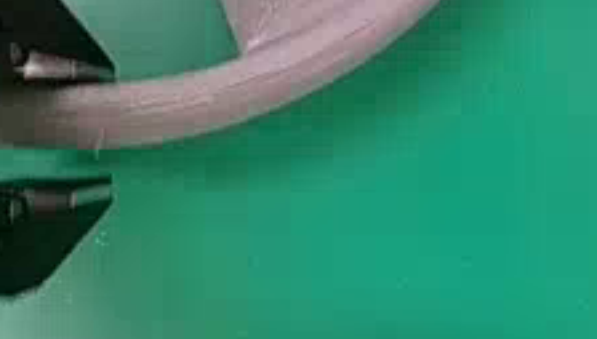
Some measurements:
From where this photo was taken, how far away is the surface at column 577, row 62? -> 234 mm.
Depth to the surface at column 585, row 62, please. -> 234 mm.
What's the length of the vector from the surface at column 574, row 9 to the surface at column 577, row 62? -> 23 mm.
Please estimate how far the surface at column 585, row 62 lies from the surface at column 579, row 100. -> 16 mm.
